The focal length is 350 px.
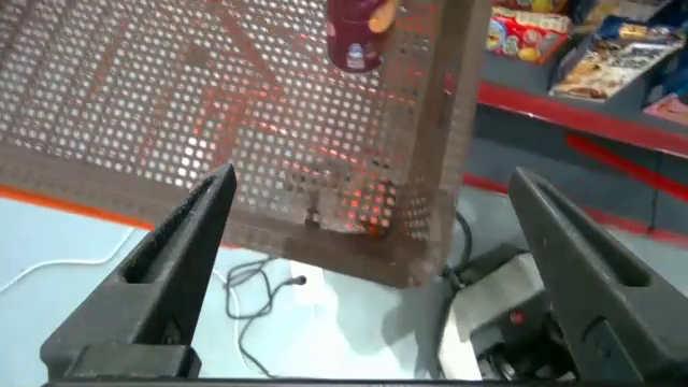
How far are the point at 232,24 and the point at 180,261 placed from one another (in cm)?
36.8

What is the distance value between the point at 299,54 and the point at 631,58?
53.8 cm

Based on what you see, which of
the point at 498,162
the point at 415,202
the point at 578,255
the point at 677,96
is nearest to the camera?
the point at 578,255

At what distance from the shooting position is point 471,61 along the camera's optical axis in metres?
0.29

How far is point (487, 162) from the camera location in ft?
3.52

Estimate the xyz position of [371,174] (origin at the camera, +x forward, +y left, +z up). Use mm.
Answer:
(346, -27, 22)

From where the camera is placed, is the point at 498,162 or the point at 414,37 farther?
the point at 498,162

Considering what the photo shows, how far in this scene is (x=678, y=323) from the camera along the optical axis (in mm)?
68

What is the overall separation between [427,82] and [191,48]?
254mm

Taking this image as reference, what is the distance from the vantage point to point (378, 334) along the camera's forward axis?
3.375ft

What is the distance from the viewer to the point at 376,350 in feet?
3.36

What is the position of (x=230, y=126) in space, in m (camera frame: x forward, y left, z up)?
(0.359, 0.117, 0.072)

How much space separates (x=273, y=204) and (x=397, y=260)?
132 mm

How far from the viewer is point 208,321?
1.03 meters

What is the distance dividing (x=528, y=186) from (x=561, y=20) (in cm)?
67.1

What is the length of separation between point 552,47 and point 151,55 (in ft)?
2.17

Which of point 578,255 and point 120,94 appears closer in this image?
point 578,255

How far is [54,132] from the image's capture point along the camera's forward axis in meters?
0.35

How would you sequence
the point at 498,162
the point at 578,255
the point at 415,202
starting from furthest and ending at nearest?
the point at 498,162 → the point at 415,202 → the point at 578,255

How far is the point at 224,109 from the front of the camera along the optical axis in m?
0.36

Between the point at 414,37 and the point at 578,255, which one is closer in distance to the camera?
the point at 578,255

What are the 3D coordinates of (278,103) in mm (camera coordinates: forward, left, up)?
(365, 68, 97)

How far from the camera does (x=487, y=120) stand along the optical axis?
1085mm
